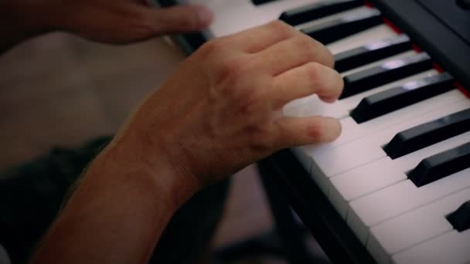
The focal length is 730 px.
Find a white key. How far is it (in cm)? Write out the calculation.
Pixel: (369, 130)
Edges: (305, 165), (457, 89)
Apparent size = √((457 - 305)² + (165 - 89)²) = 170 px
True size ≈ 13.1 cm
Depth = focal length × true size / apparent size = 730 × 13.1 / 170 = 56.3 cm
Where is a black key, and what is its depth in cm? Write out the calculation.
Pixel: (401, 96)
Edges: (351, 115), (453, 78)
Apparent size = √((453 - 351)² + (115 - 78)²) = 109 px
True size ≈ 8.6 cm
Depth = focal length × true size / apparent size = 730 × 8.6 / 109 = 57.6 cm
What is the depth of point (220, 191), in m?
0.745
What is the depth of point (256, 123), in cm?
54.9
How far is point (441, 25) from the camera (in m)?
0.615
